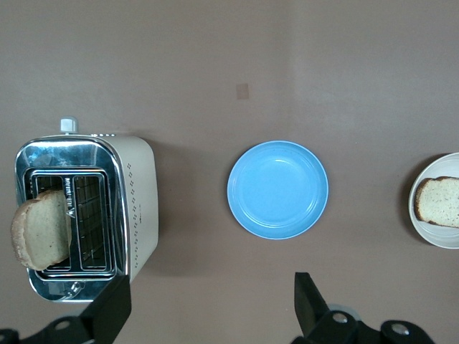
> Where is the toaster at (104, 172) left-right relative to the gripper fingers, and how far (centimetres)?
Left: 16.6 cm
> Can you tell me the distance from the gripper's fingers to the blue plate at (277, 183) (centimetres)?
Approximately 40.8 cm
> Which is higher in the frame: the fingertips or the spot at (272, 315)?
The fingertips
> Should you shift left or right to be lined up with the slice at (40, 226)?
Left
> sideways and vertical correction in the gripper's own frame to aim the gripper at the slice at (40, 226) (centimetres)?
Left: 24.7 cm; down: 2.5 cm
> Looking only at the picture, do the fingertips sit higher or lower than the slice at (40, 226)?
Lower
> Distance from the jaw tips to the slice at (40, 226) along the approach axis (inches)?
Approximately 8.0 in
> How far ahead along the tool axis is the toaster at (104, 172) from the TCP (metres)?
Approximately 0.222 m
